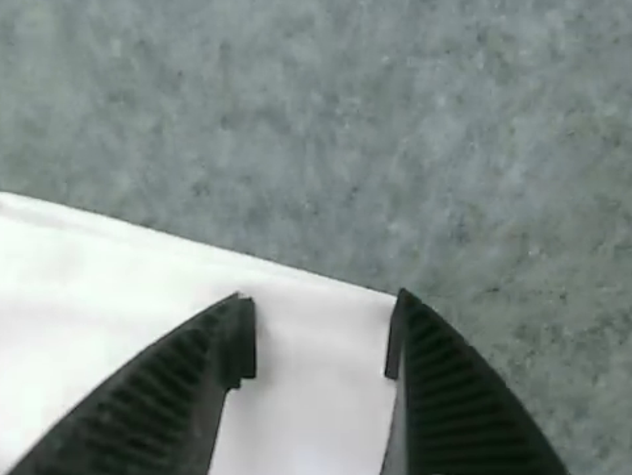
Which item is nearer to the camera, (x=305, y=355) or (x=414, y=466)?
(x=414, y=466)

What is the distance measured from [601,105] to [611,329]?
49 mm

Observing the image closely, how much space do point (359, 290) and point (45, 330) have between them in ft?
0.217

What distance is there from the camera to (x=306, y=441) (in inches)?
5.14

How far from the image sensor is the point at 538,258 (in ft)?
0.436

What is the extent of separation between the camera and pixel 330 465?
13.2 cm

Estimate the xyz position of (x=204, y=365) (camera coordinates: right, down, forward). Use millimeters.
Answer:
(-20, 23, 105)

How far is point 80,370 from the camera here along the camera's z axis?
122 millimetres

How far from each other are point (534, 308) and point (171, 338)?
7.9 centimetres

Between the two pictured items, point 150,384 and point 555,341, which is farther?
point 555,341

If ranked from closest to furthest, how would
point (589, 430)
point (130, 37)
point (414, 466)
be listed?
point (414, 466)
point (130, 37)
point (589, 430)

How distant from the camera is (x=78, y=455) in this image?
0.083 m

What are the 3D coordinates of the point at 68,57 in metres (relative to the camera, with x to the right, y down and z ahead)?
(-0.049, -0.036, 0.116)

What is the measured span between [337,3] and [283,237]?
0.162 feet

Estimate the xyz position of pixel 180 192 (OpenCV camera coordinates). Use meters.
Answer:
(-0.028, -0.009, 0.122)

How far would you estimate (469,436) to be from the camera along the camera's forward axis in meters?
0.090

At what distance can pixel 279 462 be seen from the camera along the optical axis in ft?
0.427

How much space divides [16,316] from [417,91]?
0.095 meters

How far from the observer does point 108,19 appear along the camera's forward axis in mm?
116

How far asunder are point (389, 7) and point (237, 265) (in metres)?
0.062

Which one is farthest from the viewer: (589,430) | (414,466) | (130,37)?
(589,430)

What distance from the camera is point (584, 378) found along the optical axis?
0.137 metres

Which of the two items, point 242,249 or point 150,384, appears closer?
point 150,384
